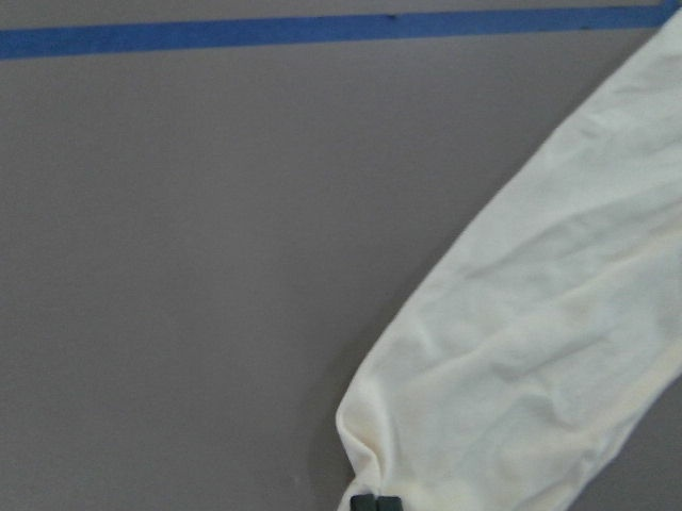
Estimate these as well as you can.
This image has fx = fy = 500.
Input: Length of the straight line joining the point at <369, 42> and the point at <346, 489> (cm)?
Output: About 17.3 cm.
Input: Give the depth of the point at <668, 461> relative to the camera. Answer in cm.
Output: About 22.6 cm.
Input: The point at <25, 473> is how far from the camera (cm)?
Output: About 16.0 cm.
Input: What's the range from the camera to the point at <515, 198> (cm)?
Output: About 21.0 cm.
